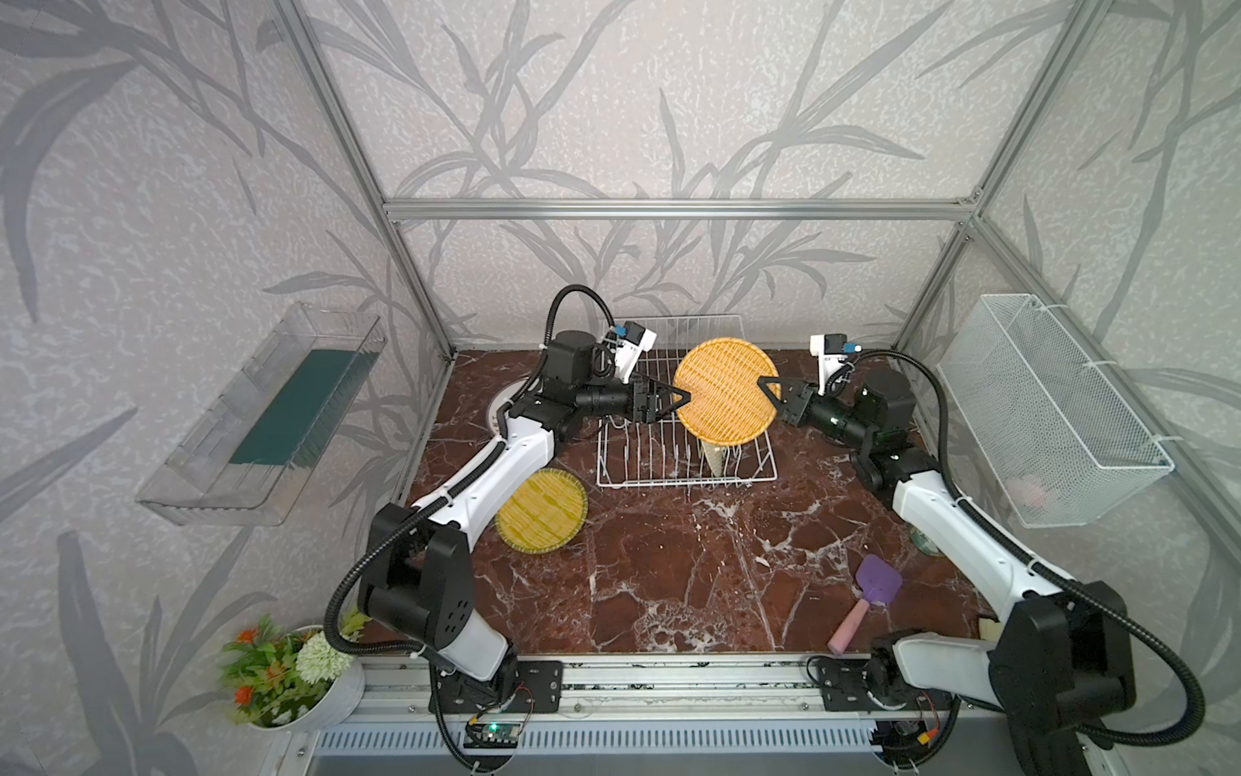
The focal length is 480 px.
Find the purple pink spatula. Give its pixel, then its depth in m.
(876, 581), 0.856 m
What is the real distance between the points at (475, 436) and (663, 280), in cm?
56.1
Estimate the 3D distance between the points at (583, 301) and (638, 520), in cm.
55.1
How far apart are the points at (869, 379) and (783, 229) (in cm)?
52.6
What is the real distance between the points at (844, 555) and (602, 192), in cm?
84.7
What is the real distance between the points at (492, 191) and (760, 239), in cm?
57.1
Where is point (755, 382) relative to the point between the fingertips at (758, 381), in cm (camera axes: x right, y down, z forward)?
-0.4, 0.1, 0.5
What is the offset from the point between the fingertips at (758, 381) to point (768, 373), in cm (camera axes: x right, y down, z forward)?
1.5, -1.3, -0.7
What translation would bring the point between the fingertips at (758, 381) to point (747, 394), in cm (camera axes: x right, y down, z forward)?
-1.6, 2.1, 0.8
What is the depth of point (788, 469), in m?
1.014
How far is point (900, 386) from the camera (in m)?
0.609
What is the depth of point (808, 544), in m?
0.906
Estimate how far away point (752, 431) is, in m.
0.778
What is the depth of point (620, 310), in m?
1.194
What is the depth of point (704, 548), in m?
0.903
